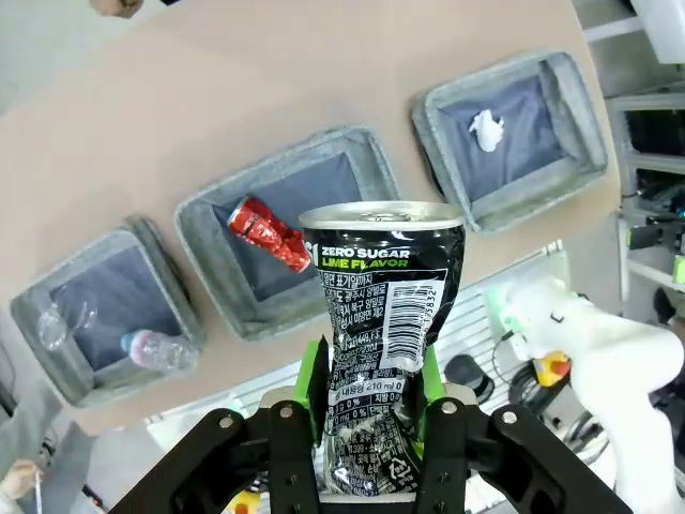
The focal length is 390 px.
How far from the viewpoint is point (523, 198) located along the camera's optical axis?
589 mm

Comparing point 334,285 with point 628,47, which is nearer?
point 334,285

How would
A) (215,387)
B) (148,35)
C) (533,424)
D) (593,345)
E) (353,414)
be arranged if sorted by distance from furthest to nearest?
1. (215,387)
2. (593,345)
3. (148,35)
4. (353,414)
5. (533,424)

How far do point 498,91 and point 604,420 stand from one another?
0.551 m

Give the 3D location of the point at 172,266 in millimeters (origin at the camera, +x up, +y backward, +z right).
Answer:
(-5, -542, -258)

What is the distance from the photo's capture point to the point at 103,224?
1.689ft

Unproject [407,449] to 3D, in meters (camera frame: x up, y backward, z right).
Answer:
(-0.061, -0.116, 0.020)

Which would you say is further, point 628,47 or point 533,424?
point 628,47

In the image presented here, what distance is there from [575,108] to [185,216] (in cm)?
61.0

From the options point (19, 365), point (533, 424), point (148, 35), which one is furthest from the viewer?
point (19, 365)

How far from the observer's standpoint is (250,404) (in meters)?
0.791

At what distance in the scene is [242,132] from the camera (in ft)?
1.695

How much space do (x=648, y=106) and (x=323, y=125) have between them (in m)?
1.458

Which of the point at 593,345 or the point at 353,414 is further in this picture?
the point at 593,345

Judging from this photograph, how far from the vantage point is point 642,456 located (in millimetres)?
405

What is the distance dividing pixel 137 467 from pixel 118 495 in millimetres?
367

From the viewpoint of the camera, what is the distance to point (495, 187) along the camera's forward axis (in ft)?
1.945

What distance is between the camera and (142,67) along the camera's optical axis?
463mm

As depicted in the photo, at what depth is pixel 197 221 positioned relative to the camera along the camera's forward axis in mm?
518

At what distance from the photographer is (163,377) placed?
1.664ft

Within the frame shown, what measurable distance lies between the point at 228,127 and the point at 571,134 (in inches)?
21.91

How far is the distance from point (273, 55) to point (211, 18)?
0.370 ft

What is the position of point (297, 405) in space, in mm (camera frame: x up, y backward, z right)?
(-42, -110, -14)
